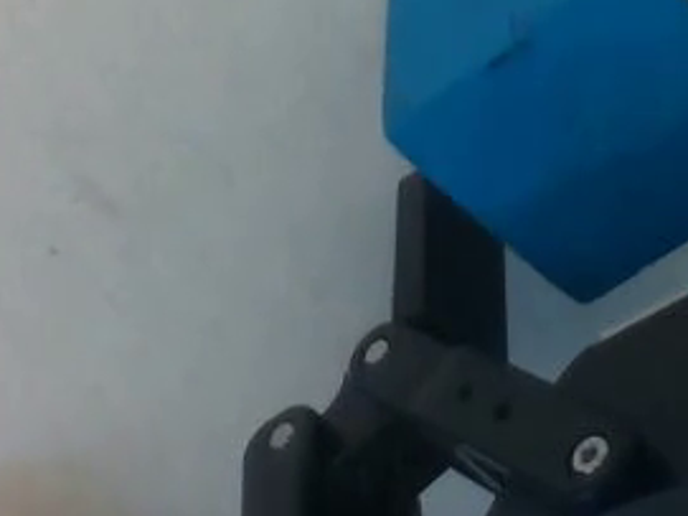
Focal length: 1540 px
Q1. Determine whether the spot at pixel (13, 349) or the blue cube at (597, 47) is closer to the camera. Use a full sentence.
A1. Of the spot at pixel (13, 349) and the blue cube at (597, 47), the shallower in depth is the blue cube at (597, 47).

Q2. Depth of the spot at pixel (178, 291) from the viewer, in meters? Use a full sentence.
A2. The spot at pixel (178, 291) lies at roughly 0.33 meters from the camera.

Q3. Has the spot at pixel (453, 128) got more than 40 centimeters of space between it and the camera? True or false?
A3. False.

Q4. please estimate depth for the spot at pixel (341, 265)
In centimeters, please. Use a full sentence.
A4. The distance between the lens and the spot at pixel (341, 265) is 32 centimeters.

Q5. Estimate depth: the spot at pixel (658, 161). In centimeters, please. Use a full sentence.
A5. From where the picture was taken, the spot at pixel (658, 161) is about 23 centimeters away.

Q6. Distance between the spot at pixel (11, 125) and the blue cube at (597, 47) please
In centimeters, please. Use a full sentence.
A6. The actual distance between the spot at pixel (11, 125) and the blue cube at (597, 47) is close to 13 centimeters.

